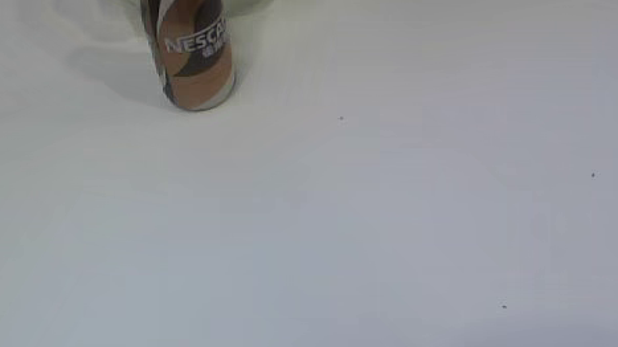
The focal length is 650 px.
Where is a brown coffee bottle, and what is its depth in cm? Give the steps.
Location: (183, 16)
Opposite edges: (146, 28), (223, 14)
Apparent span = sqrt((223 - 146)^2 + (28 - 14)^2) = 78 px
Physical span ≈ 5.4 cm
Depth = focal length * physical span / apparent span = 650 * 5.4 / 78 = 45.0 cm
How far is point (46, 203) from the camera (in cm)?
45.9
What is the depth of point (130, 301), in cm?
40.1
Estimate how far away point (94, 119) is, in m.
0.506
